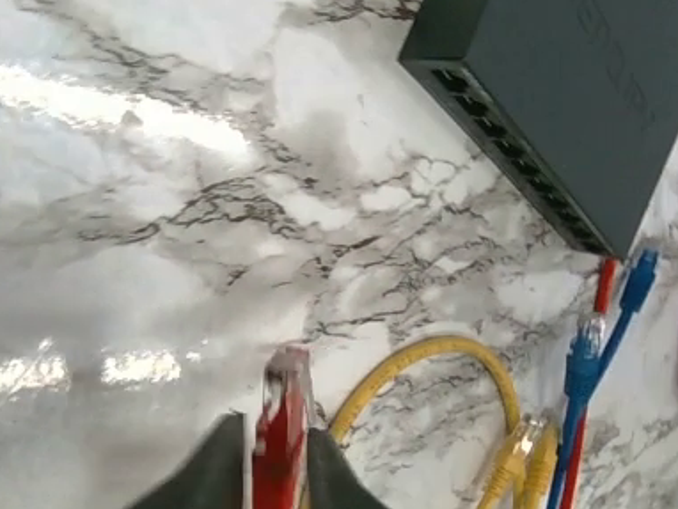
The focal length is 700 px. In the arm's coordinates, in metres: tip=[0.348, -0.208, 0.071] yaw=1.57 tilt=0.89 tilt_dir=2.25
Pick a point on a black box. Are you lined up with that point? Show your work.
Black box: pixel (552, 38)
Spot straight below the gripper: (282, 445)
Gap right in the image ≈ 0.141 m
Gap up in the image ≈ 0.088 m
Image right, in the arm's axes = (cos(yaw), sin(yaw)) = (cos(1.57), sin(1.57)) = (0.001, 1.000)
Image up, in the arm's axes = (-sin(yaw), cos(yaw)) = (-1.000, 0.001)
Move = gap right × image right + gap up × image up = 0.141 × (0.001, 1.000) + 0.088 × (-1.000, 0.001) = (-0.088, 0.141) m
New position = tip + move = (0.348, -0.208) + (-0.088, 0.141) = (0.260, -0.067) m
Length of the move = √((-0.088)² + 0.141²) = 0.166 m
Lined up (within 0.02 m)? 0.166 ≥ 0.02, so no
